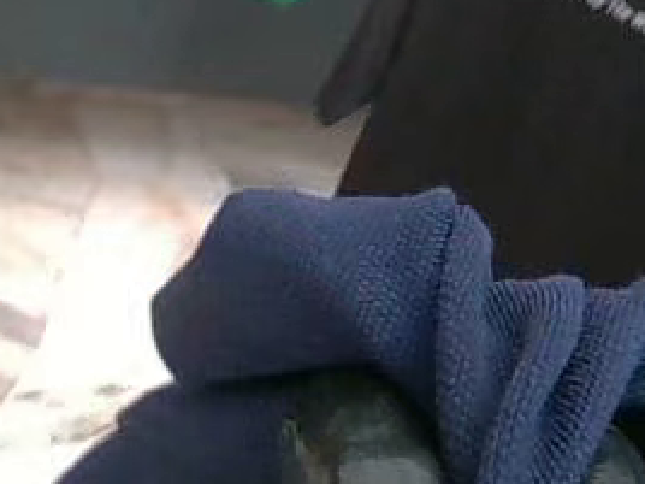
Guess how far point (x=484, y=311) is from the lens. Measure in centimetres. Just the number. 8.0
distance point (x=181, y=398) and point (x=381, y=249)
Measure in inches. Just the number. 1.8
